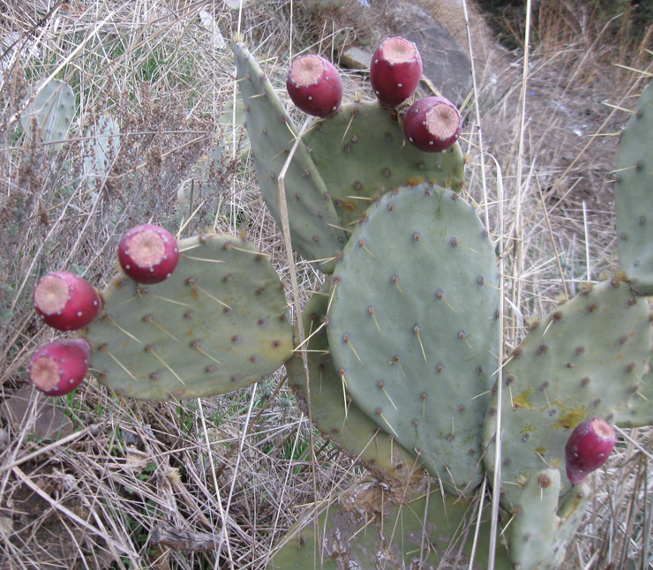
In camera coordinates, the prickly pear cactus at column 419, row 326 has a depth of 23.7 inches.
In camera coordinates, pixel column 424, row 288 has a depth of 23.4 inches.
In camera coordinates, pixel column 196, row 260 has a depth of 21.7 inches.
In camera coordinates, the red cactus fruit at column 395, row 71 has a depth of 21.6 inches.
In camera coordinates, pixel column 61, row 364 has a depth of 19.5 inches.
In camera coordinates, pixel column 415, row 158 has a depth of 24.1 inches.
